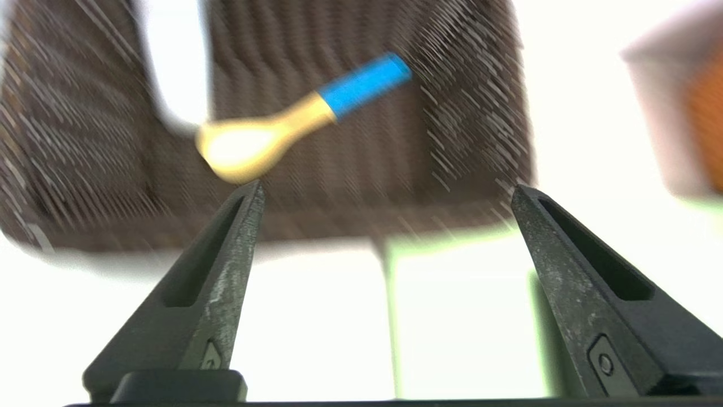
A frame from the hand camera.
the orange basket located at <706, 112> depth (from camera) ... 35.0 centimetres
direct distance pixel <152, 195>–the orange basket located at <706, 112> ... 50.4 centimetres
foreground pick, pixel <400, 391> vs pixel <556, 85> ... pixel <400, 391>
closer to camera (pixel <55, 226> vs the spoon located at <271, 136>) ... pixel <55, 226>
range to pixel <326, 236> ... 19.7 centimetres
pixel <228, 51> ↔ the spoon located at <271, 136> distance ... 8.0 centimetres
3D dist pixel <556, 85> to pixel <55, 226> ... 42.3 centimetres
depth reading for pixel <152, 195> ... 26.9 centimetres
